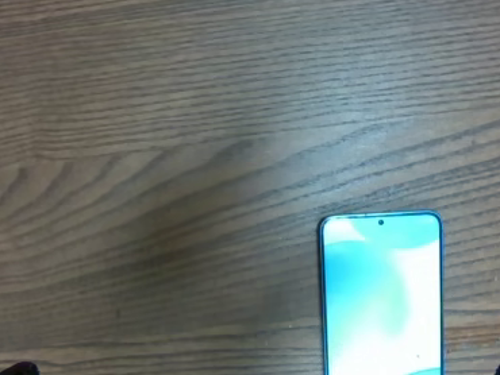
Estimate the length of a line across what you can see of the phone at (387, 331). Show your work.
Actual size ≈ 7.4 cm
Opposite edges: (324, 334), (442, 330)
Apparent size = √((442 - 324)² + (334 - 330)²) = 118 px
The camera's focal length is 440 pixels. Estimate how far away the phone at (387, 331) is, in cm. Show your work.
Distance = focal length · actual size / apparent size = 440 · 7.4 / 118 = 27.6 cm
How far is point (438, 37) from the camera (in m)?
0.27
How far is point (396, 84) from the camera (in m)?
0.27
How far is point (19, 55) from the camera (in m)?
0.28
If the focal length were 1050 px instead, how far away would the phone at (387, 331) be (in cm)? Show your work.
Distance = focal length · actual size / apparent size = 1050 · 7.4 / 118 = 65.8 cm
